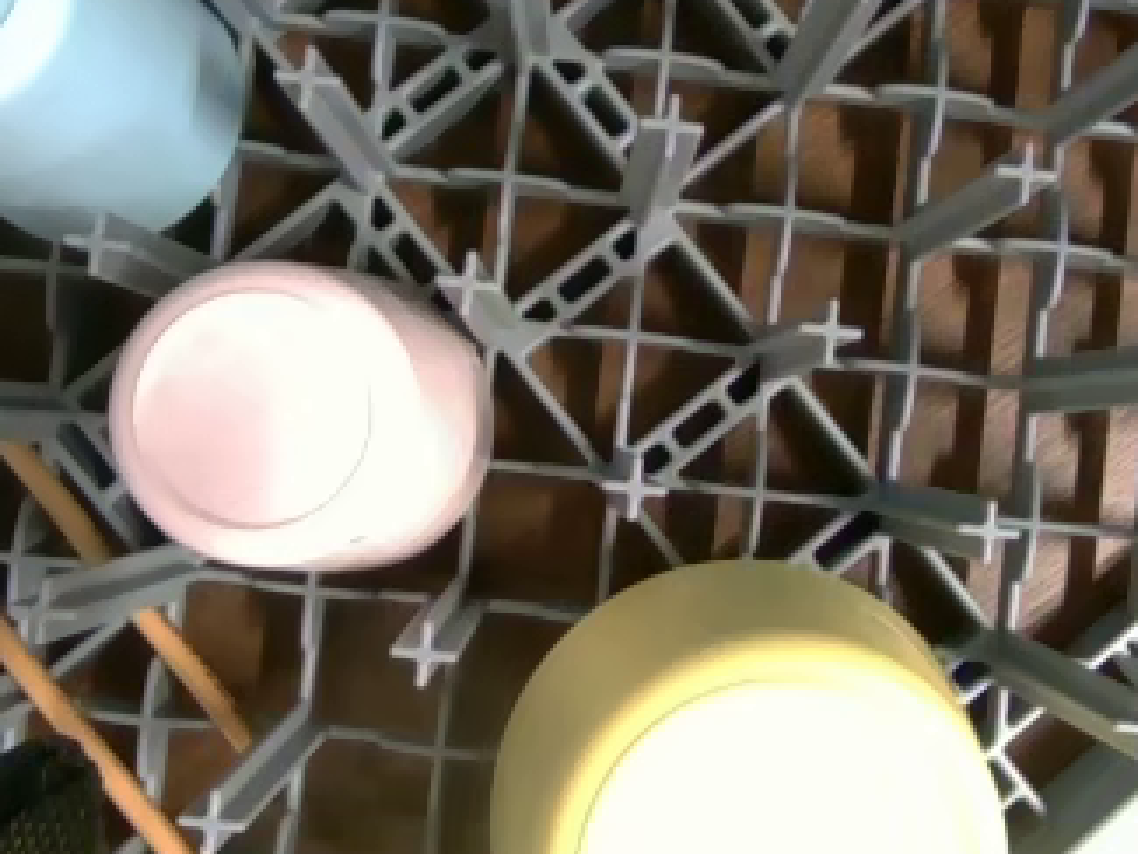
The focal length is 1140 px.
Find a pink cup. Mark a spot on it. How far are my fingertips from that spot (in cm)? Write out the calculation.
Where the fingertips would meet: pixel (632, 802), depth ≈ 9.5 cm
Pink cup: pixel (299, 404), depth ≈ 21.0 cm
Ahead = object depth − fingertip depth = 21.0 − 9.5 = 11.5 cm
Right of the fingertips ≈ -6.2 cm
Down from the fingertips ≈ -3.1 cm
Total distance = √(ahead² + right² + down²) = √(11.5² + (-6.2)² + (-3.1)²) = 13.4 cm
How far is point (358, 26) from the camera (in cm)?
30.4
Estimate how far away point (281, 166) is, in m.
0.307
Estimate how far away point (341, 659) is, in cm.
30.9
